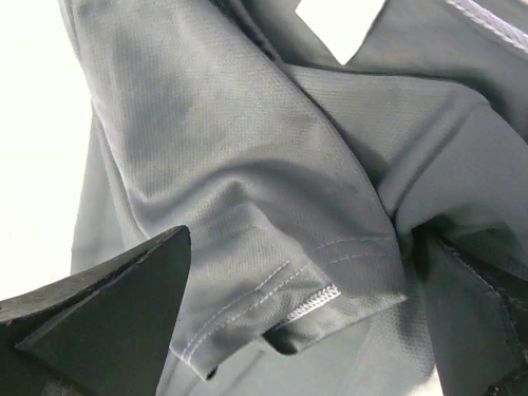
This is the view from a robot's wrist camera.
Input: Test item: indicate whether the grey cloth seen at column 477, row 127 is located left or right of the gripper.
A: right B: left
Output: A: right
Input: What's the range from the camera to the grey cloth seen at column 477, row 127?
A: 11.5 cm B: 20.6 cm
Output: A: 11.5 cm
